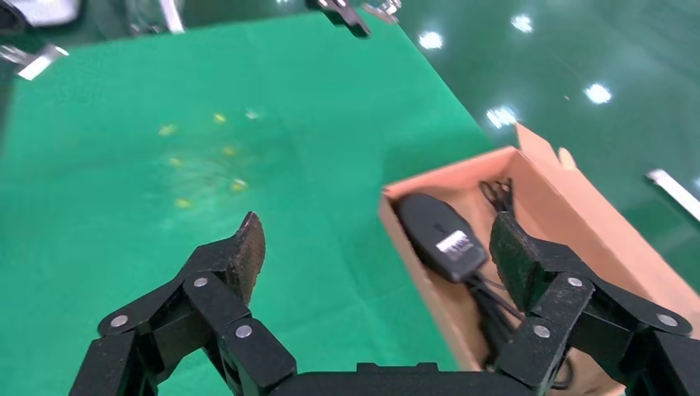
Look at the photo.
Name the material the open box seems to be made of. cardboard
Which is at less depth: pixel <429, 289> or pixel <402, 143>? pixel <429, 289>
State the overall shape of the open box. rectangular
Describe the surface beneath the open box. a smooth green surface
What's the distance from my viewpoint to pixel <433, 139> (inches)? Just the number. 19.6
